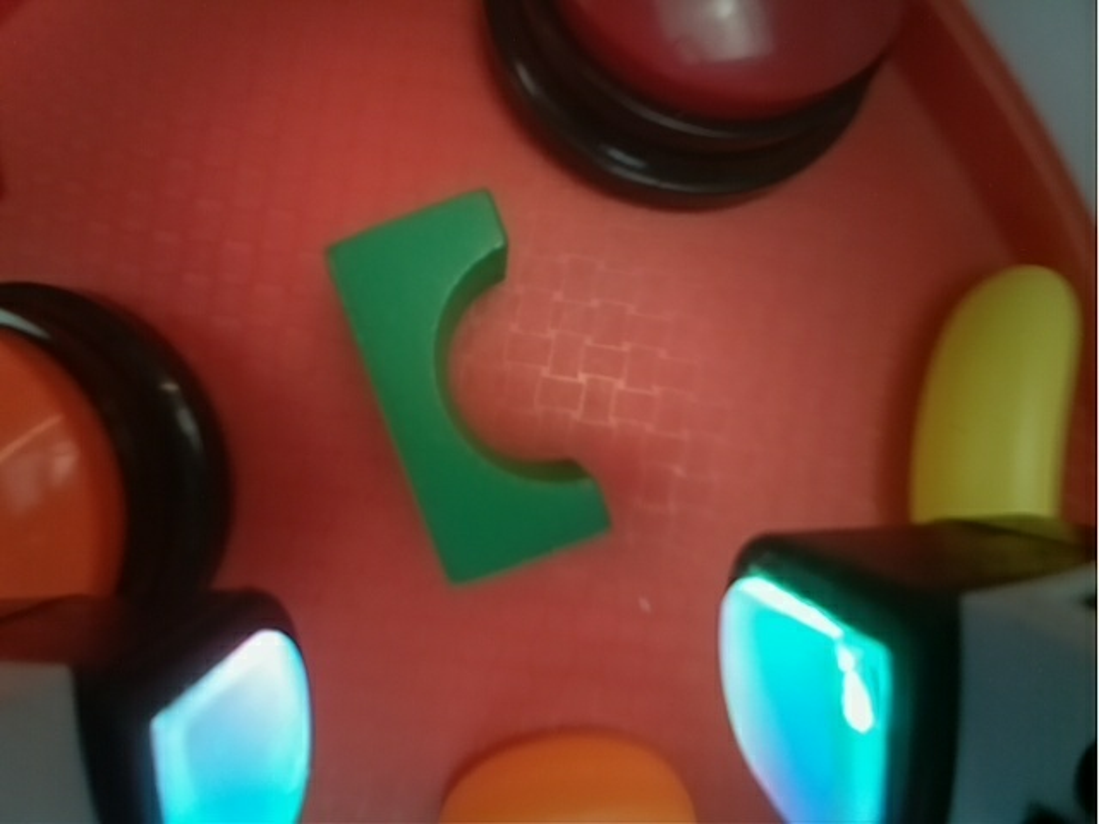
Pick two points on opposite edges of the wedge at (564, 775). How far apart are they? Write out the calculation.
Actual size ≈ 5.0 cm
Edges: (457, 775), (679, 775)
Size in the image = 679 - 457 = 222 px
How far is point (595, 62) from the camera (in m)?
0.10
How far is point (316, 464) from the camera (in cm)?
12.1
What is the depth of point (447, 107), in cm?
12.1
